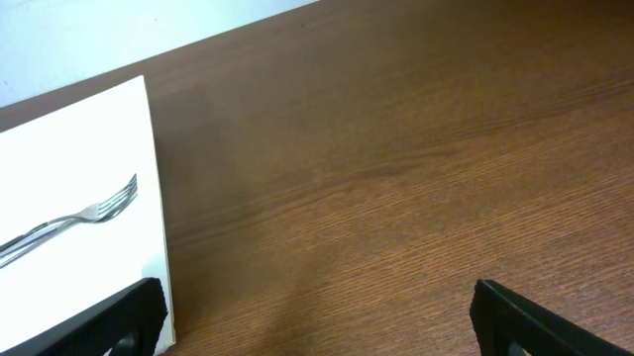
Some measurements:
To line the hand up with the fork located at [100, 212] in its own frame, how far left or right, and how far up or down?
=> Left by 21.1 cm / down by 9.0 cm.
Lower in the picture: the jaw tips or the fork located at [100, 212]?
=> The jaw tips.
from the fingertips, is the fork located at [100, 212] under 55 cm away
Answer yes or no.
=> Yes.
